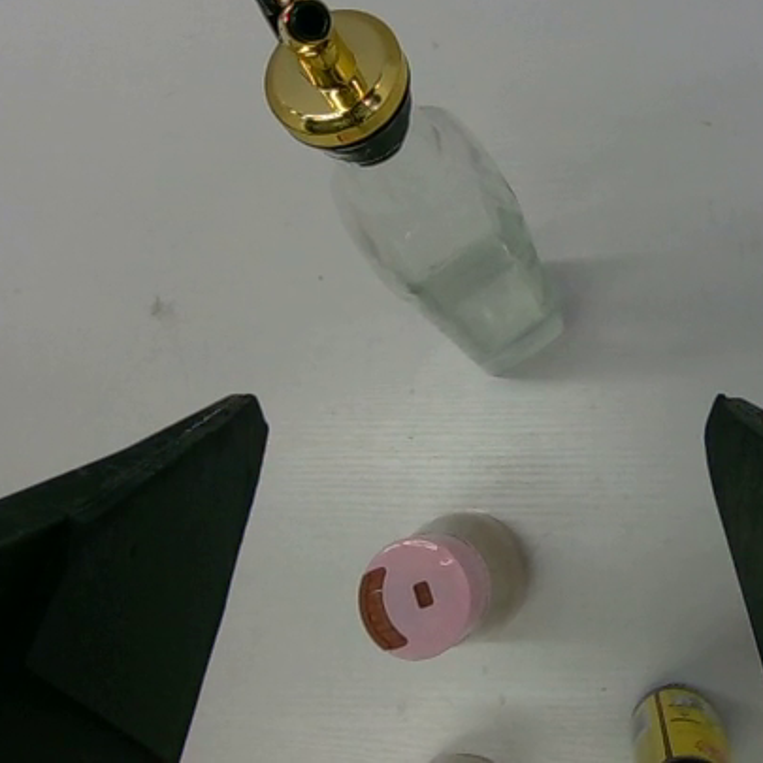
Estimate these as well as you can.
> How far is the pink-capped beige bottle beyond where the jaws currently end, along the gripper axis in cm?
2.3
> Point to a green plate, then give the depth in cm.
Green plate not visible.
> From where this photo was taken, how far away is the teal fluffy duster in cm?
No teal fluffy duster in this image.
